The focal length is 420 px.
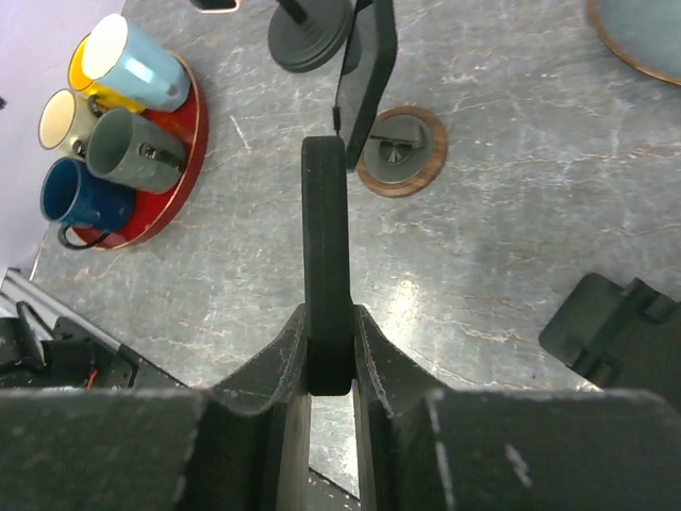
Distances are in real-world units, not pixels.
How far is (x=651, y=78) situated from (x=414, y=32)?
0.218 metres

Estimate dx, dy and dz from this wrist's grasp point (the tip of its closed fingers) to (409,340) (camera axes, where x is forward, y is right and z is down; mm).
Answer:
(227, 66, 55)

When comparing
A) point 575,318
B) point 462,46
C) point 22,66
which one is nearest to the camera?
point 575,318

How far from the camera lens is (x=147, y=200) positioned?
581 millimetres

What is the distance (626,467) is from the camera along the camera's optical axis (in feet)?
0.099

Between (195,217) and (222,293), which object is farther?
(195,217)

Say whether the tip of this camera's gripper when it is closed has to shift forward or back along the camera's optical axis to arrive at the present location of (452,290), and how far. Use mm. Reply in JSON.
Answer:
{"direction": "forward", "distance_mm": 217}

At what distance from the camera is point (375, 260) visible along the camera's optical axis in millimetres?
406

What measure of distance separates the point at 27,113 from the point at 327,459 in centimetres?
73.3

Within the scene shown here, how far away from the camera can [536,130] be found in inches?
13.98

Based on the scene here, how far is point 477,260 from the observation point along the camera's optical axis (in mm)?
360

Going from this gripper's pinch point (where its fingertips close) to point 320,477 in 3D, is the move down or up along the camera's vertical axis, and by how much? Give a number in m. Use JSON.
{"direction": "down", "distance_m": 0.190}

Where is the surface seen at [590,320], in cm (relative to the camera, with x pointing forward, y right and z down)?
(30.5, 18.6, 4.8)

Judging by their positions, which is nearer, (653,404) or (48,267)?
(653,404)

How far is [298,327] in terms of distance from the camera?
11.7 cm

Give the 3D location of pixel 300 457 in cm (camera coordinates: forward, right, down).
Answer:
(8.3, -0.8, 4.0)

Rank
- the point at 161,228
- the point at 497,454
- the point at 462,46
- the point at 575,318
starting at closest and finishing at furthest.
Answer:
the point at 497,454 → the point at 575,318 → the point at 462,46 → the point at 161,228

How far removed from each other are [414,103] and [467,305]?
0.674 ft

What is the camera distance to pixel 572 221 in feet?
1.083

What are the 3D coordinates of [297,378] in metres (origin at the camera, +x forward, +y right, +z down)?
(0.084, -0.008, 0.025)

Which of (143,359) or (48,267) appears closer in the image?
(143,359)

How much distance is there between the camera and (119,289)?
58.3cm

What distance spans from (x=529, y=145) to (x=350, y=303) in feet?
1.029

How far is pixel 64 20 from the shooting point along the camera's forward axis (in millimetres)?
697

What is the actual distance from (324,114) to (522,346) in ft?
1.028

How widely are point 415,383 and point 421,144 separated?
34.2 cm

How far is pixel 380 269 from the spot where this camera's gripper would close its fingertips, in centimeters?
25.6
